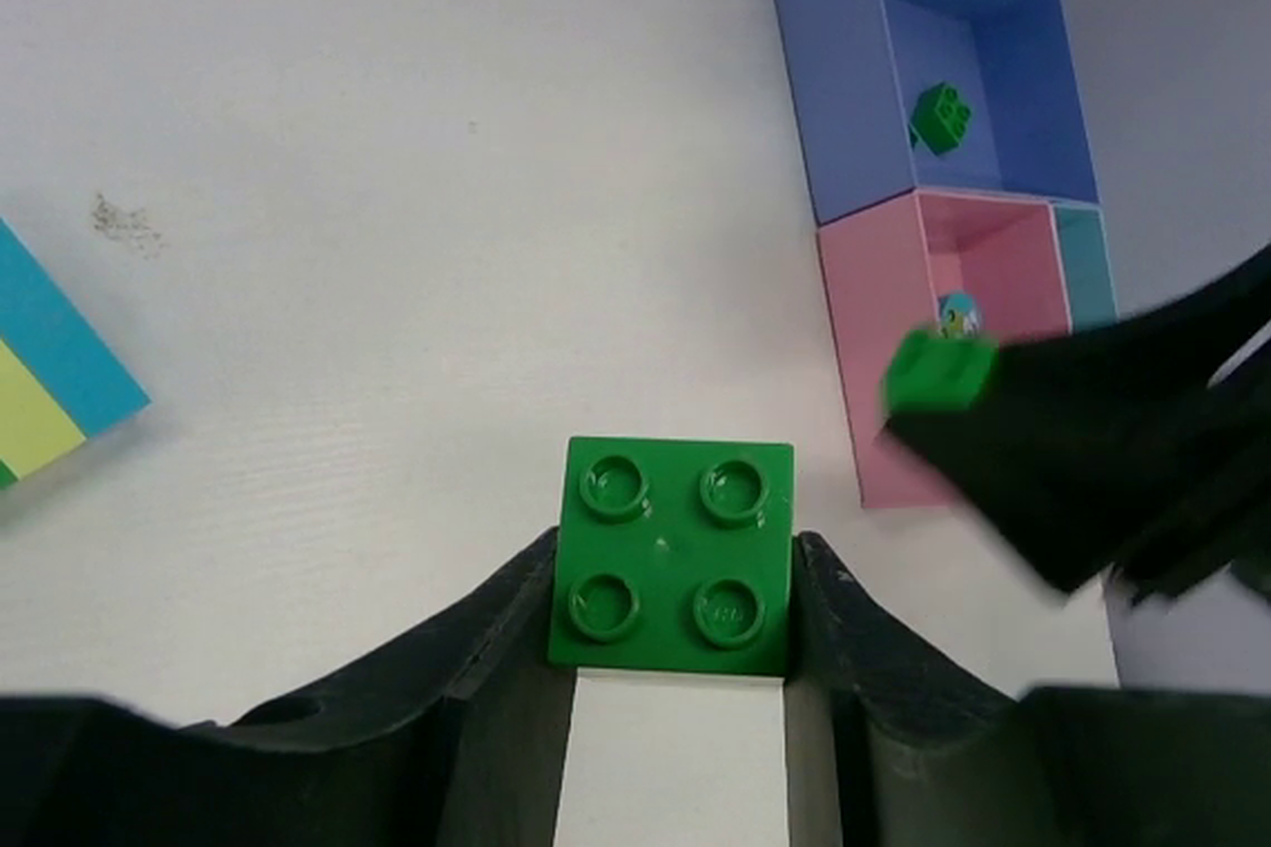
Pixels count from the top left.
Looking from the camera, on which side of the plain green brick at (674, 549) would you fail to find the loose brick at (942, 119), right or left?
left
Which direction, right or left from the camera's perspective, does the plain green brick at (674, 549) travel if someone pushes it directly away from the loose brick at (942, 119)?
left
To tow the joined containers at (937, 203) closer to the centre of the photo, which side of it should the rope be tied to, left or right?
left
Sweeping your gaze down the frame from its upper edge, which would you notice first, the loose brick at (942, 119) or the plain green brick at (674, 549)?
the loose brick
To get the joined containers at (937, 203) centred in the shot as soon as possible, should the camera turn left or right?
right
